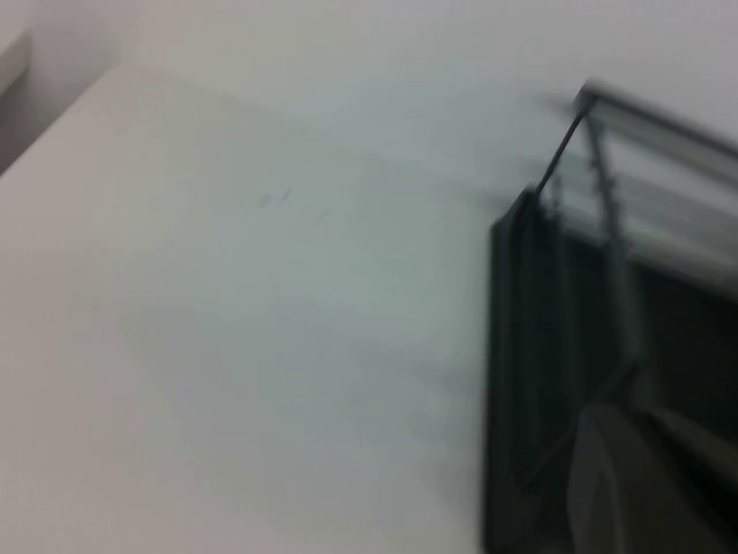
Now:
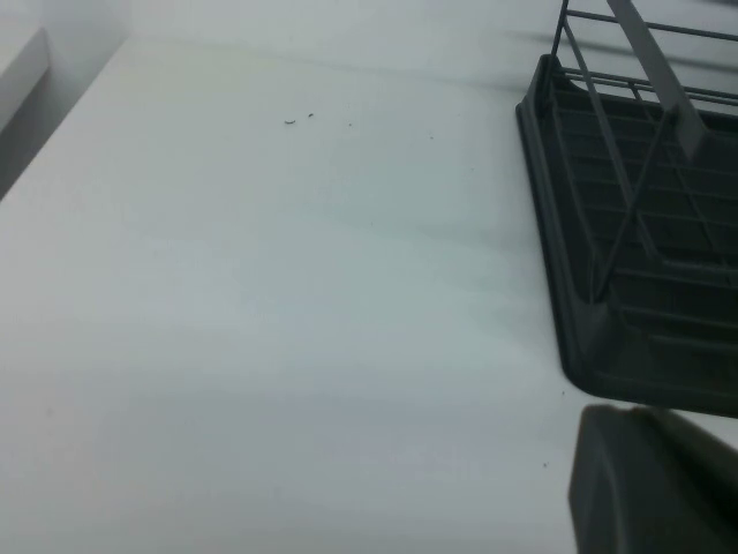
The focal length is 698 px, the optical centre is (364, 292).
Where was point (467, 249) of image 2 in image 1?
[413, 381]
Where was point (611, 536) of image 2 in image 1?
on the gripper
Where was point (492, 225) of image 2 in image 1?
[445, 355]
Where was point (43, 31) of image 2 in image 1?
[29, 33]
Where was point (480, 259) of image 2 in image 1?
[423, 394]
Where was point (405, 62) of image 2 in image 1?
[397, 144]
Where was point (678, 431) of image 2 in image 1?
on the gripper
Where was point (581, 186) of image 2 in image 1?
[540, 334]
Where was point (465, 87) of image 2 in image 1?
[452, 179]
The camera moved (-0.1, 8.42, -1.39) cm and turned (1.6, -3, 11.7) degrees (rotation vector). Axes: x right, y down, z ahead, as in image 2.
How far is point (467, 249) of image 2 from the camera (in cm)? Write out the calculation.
In image 1: (413, 381)
Lens distortion: small
Without the rotation = (413, 381) rotated by (-1.6, 3, -11.7) degrees = (469, 386)
Shift in y = 386 - 249 = 137 px
Pixels from centre = 386 - 292 = 94 px
Depth = (focal length · move down - pixels from centre · move ahead) / shift = (698 · 8.42 - 94 · (-1.39)) / 137 = (5877.16 - (-130.66)) / 137 = 6007.82 / 137 = 43.9 cm
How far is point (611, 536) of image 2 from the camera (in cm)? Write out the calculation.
In image 1: it moves with the camera, so can't triangulate
Depth ≈ 9.2 cm
